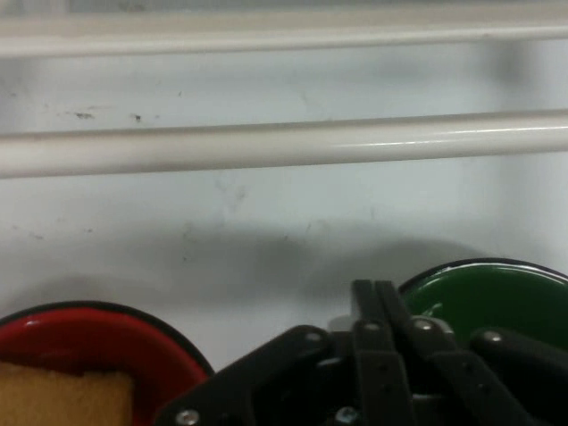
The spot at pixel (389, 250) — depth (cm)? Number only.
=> 34.0
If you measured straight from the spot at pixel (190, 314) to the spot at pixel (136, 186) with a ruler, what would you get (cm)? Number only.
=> 9.5
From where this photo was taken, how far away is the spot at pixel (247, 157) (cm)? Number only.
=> 23.7
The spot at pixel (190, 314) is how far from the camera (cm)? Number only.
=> 32.2
